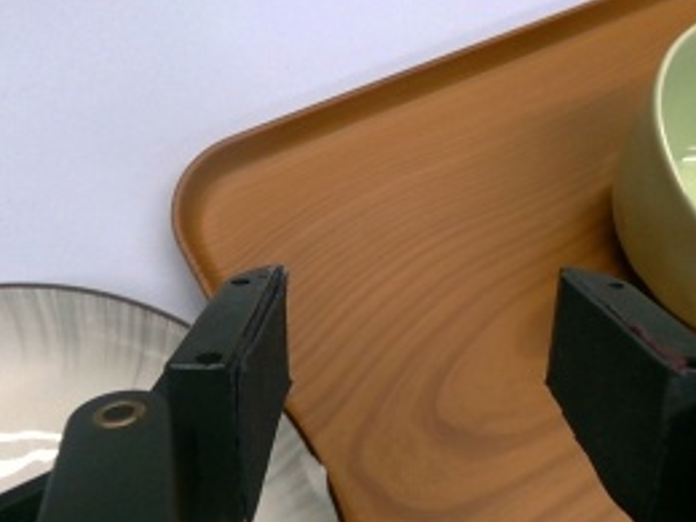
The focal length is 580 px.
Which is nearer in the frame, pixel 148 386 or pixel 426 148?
pixel 148 386

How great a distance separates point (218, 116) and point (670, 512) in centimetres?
20.6

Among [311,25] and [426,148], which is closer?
[426,148]

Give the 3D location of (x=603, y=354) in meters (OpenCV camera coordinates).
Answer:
(0.038, 0.014, 0.086)

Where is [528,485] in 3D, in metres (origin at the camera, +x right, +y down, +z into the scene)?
(0.059, 0.073, 0.183)

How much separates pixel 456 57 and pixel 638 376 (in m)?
0.201

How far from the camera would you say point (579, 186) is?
23.9cm

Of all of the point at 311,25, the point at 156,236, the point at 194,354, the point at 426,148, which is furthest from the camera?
the point at 311,25

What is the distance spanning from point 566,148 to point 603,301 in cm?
17.6

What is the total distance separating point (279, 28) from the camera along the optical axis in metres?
0.258

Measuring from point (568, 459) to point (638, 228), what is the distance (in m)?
0.080

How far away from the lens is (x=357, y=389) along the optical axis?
19.1cm

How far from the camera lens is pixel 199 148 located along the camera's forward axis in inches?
8.90

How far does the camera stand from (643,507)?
0.248 feet

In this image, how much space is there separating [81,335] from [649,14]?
296 millimetres

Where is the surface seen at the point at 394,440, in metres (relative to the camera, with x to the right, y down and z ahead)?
(0.015, 0.058, 0.185)

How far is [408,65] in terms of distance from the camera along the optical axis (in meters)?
0.258

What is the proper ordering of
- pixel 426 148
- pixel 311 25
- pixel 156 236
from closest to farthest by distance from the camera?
pixel 156 236 → pixel 426 148 → pixel 311 25

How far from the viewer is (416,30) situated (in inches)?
10.53

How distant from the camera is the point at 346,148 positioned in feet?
0.764

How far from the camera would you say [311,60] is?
9.94 inches

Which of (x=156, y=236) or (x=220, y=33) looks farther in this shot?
(x=220, y=33)

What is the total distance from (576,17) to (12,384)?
275 millimetres
